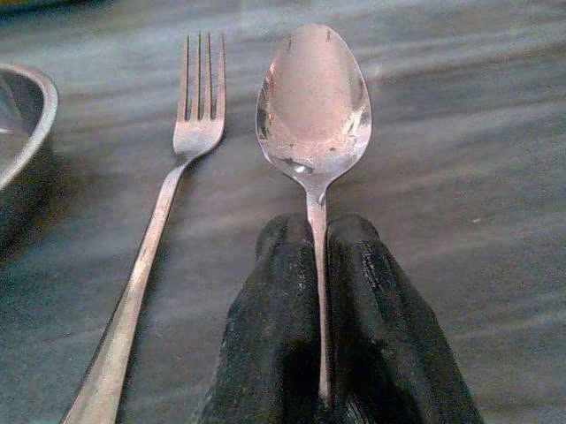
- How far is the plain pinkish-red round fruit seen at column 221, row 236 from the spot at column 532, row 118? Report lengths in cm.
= no plain pinkish-red round fruit in this image
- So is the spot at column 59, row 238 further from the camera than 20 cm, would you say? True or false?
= false
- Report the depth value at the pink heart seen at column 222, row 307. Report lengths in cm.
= not in frame
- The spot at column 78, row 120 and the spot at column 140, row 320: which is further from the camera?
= spot at column 78, row 120
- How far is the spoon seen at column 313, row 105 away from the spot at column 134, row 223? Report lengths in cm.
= 7.4
